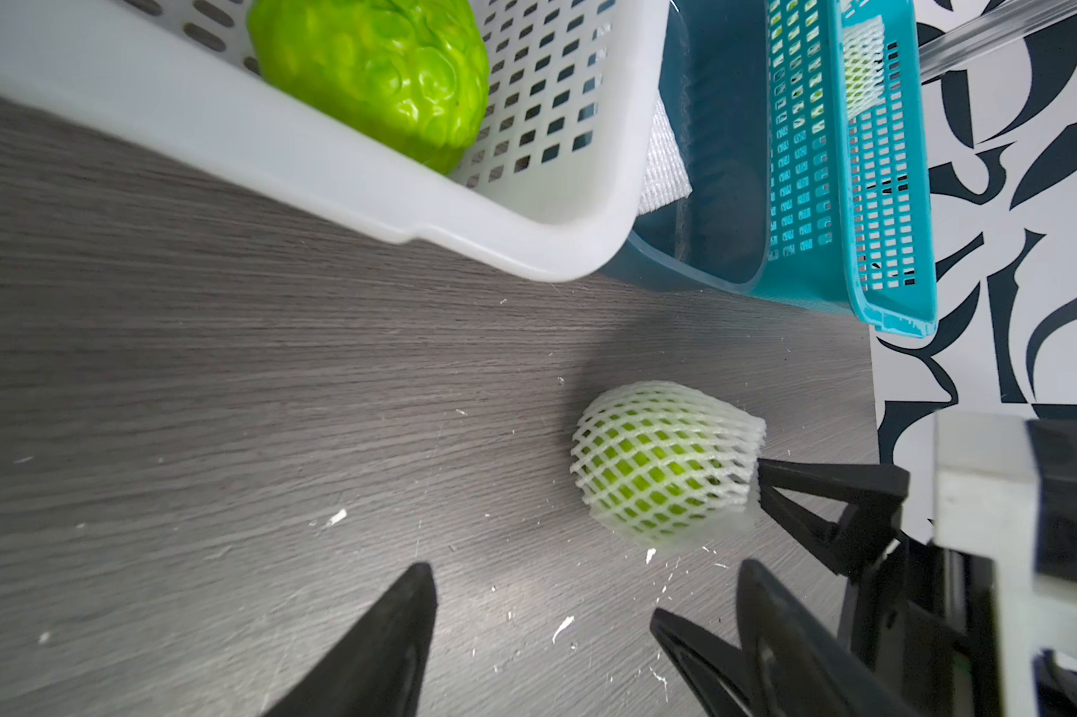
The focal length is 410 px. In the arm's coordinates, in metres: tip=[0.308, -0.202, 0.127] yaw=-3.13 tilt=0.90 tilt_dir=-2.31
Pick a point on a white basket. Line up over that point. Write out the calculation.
White basket: pixel (119, 67)
Going straight down, the gripper lands at: (411, 507)
Error right in the image: about -0.081 m
Error up in the image: about 0.082 m
Image right, in the arm's axes = (cos(yaw), sin(yaw)) = (cos(-3.13), sin(-3.13)) = (-1.000, -0.012)
Image up, in the arm's axes = (-sin(yaw), cos(yaw)) = (0.012, -1.000)
Move = error right * image right + error up * image up = -0.081 * (-1.000, -0.012) + 0.082 * (0.012, -1.000) = (0.082, -0.081) m
New position = tip + move = (0.308, -0.202) + (0.082, -0.081) = (0.390, -0.283) m
Distance to move = sqrt(0.082^2 + (-0.081)^2) = 0.115 m
Lined up to begin with (within 0.02 m)? 0.115 >= 0.02, so no
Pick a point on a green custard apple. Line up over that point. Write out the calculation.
Green custard apple: pixel (385, 62)
Going straight down, the gripper lands at: (411, 507)
Error right in the image: about -0.040 m
Error up in the image: about 0.129 m
Image right, in the arm's axes = (cos(yaw), sin(yaw)) = (cos(-3.13), sin(-3.13)) = (-1.000, -0.012)
Image up, in the arm's axes = (-sin(yaw), cos(yaw)) = (0.012, -1.000)
Move = error right * image right + error up * image up = -0.040 * (-1.000, -0.012) + 0.129 * (0.012, -1.000) = (0.042, -0.129) m
New position = tip + move = (0.308, -0.202) + (0.042, -0.129) = (0.350, -0.331) m
Distance to move = sqrt(0.042^2 + (-0.129)^2) = 0.136 m
Lined up to begin with (within 0.02 m)? 0.136 >= 0.02, so no
